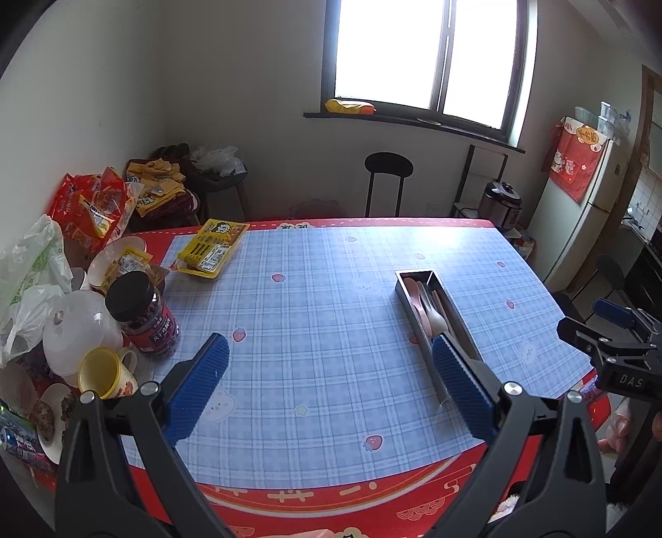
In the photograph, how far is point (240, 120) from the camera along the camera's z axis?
3.503 ft

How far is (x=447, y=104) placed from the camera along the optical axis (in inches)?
49.99

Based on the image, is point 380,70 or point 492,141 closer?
point 380,70

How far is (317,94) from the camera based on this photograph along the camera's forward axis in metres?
1.060

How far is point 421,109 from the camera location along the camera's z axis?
1.258 meters

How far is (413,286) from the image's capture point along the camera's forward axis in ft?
1.687

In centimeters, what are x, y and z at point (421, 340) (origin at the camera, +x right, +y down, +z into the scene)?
(16.1, 13.3, 41.8)

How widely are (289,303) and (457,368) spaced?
42.9 cm

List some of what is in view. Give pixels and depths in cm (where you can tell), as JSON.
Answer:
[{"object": "white lid", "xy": [78, 326]}, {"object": "yellow snack pack", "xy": [213, 248], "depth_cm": 53.5}, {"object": "yellow mug", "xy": [105, 372]}, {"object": "dark-lidded jar", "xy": [142, 314], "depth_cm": 30.4}]

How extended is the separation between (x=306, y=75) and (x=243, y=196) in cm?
71.3

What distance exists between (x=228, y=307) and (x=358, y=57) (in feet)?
4.475

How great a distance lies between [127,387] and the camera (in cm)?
26.9

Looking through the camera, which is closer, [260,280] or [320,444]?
[320,444]

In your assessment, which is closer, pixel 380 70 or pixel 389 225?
pixel 389 225

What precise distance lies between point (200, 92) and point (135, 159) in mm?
461

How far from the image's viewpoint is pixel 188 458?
0.816 feet

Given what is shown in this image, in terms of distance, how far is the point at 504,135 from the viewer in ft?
4.627

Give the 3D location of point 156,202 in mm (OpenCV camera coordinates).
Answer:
(-603, -217, 715)
